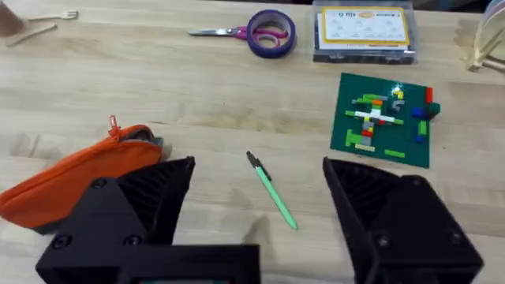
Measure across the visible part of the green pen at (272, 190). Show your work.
Actual size: about 14.6 cm
Edges: (249, 151), (296, 229)
Apparent size = sqrt((296 - 249)^2 + (229 - 151)^2) = 91 px
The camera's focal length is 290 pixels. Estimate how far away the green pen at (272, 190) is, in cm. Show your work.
Depth = focal length * actual size / apparent size = 290 * 14.6 / 91 = 46.5 cm
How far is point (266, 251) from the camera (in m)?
0.432
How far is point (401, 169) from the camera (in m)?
0.474
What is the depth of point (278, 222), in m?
0.448
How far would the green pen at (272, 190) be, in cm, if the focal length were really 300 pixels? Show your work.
Depth = focal length * actual size / apparent size = 300 * 14.6 / 91 = 48.1 cm
